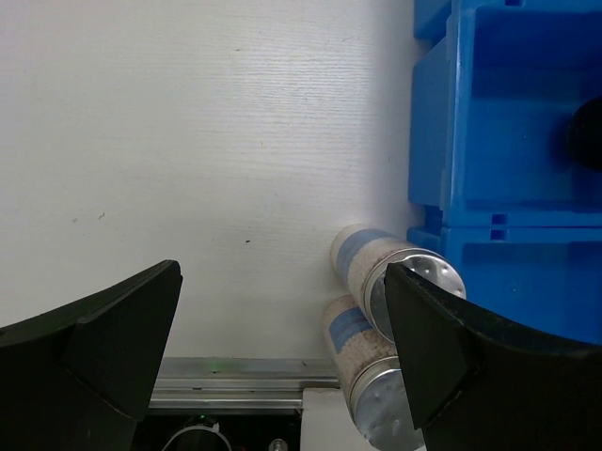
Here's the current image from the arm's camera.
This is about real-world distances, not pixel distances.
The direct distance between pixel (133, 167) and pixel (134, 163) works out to 4 mm.
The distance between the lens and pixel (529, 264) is 369 mm.
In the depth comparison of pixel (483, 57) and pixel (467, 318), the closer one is pixel (467, 318).
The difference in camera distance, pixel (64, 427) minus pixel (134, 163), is -262 mm.
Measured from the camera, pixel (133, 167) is 341 mm away.
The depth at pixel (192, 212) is 349 mm.
